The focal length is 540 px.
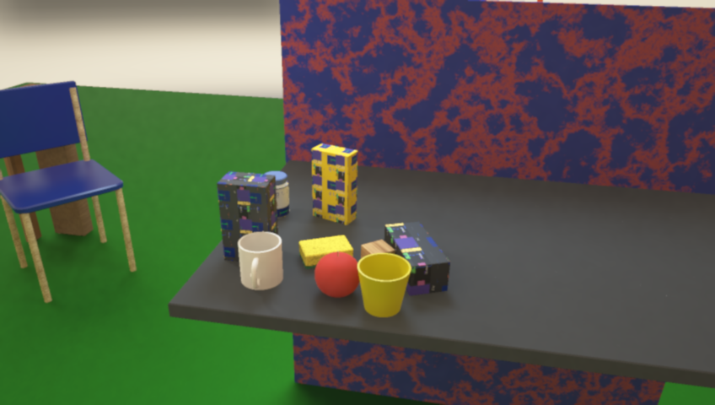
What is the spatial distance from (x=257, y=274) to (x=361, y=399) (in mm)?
1096

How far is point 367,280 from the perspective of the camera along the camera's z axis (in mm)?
883

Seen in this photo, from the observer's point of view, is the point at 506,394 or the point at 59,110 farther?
the point at 59,110

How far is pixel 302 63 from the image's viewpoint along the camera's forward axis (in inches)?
57.81

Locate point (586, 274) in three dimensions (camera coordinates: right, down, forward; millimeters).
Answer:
(446, 141, 1051)

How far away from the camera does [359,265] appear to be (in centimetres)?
91.7

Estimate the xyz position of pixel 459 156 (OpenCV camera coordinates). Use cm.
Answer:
(28.5, -12.8, 149.8)

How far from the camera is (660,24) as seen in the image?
127.7 cm

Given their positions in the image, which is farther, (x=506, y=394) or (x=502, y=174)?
(x=506, y=394)

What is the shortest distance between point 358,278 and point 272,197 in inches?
9.40

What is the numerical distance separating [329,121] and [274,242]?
595mm

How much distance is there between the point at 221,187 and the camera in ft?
3.30

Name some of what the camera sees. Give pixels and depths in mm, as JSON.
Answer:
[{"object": "box", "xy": [419, 257], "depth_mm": 975}, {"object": "sponge", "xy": [321, 248], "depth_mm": 1064}]

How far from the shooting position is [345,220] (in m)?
1.22

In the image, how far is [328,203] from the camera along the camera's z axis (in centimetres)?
122.5

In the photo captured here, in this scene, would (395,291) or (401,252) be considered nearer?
(395,291)

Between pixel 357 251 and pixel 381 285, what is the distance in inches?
9.62

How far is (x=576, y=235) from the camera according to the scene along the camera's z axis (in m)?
1.20
